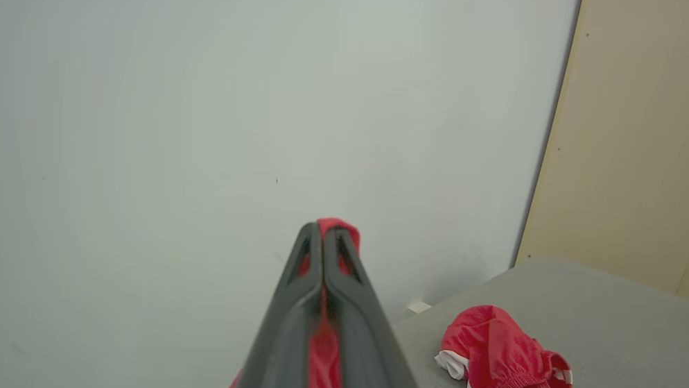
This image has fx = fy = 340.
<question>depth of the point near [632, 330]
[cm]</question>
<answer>71.5</answer>
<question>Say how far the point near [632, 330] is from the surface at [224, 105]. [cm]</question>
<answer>91.6</answer>
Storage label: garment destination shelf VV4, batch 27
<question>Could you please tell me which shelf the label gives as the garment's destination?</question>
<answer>The label gives shelf VV4 as the destination.</answer>
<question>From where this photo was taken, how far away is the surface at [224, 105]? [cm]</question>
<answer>54.9</answer>
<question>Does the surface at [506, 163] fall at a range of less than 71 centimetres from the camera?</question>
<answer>No</answer>
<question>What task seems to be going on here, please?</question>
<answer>The gripper seems to be handling red clothing.</answer>
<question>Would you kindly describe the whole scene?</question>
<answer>A grey gripper is in the foreground with red fabric at and below its tips. To the right, a crumpled red garment with some white on it lies on a grey surface. Behind are a plain pale wall and a beige panel.</answer>
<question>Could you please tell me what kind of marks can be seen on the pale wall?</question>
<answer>A few small dark specks</answer>
